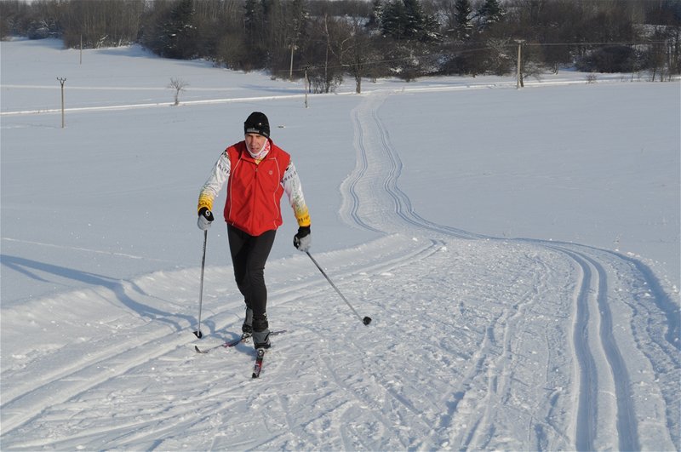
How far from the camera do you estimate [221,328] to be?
235 inches

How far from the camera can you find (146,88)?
210 ft

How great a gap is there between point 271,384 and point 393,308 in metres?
2.27

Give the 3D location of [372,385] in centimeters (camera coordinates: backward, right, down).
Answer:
(-459, 21, 106)

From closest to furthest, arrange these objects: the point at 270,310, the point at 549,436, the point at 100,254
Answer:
1. the point at 549,436
2. the point at 270,310
3. the point at 100,254

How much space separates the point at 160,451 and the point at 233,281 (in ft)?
13.7

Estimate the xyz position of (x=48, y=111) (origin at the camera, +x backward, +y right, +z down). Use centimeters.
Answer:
(-4850, -2060, -810)

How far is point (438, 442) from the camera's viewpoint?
3758mm

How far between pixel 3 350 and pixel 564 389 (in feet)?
12.8

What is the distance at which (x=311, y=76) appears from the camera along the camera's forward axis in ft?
216

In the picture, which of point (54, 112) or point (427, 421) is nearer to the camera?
point (427, 421)

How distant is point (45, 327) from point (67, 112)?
46.9m

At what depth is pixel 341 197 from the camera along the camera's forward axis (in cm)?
1888

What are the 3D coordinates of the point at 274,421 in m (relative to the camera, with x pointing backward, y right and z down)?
(-4.02, -0.38, 1.14)

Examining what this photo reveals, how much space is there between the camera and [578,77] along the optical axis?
65812 mm

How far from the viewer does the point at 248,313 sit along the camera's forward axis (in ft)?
18.2

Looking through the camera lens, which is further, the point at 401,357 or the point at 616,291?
the point at 616,291

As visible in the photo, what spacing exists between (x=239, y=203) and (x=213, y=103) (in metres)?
48.4

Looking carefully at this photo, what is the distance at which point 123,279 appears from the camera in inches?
283

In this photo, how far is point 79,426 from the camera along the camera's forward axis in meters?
3.89

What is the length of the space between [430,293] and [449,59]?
7339 cm

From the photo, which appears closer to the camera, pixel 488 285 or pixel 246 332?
pixel 246 332

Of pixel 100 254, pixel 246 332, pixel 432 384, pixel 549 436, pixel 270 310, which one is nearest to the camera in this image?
pixel 549 436
